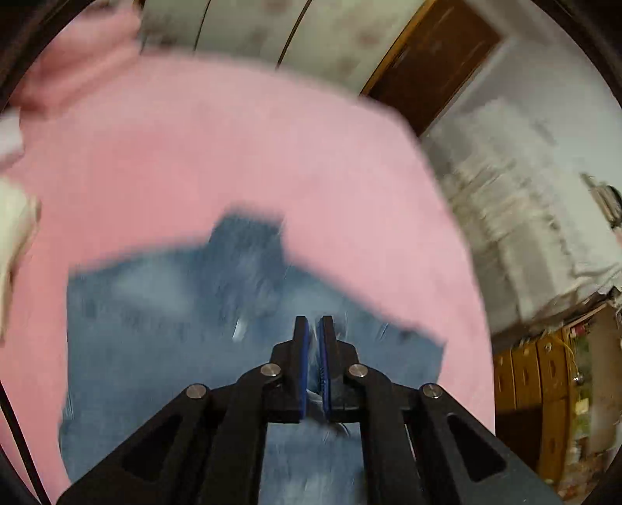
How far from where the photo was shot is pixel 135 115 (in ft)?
1.359

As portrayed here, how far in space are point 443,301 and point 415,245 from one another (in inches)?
6.31

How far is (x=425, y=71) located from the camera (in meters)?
1.655

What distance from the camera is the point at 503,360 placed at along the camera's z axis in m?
0.993

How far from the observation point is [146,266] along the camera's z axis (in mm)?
290

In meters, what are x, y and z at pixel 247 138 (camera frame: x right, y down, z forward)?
(-0.153, -0.305, 0.517)

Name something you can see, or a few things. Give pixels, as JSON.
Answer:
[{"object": "dark wooden door", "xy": [435, 54]}]

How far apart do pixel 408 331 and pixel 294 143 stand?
1.707 feet

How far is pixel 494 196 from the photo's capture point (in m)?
1.017

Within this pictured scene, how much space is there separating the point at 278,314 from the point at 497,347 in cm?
142.3

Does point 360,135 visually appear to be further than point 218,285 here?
Yes

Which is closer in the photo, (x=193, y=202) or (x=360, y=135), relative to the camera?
(x=193, y=202)

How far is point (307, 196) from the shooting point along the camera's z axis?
493 millimetres

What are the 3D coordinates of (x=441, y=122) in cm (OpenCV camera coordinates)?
(105.7, -114.0, 149.1)

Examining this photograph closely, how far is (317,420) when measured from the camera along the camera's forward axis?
0.951ft

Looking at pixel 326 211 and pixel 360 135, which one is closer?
pixel 326 211

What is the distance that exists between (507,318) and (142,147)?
154.5 cm

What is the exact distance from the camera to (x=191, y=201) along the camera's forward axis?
37.4 cm
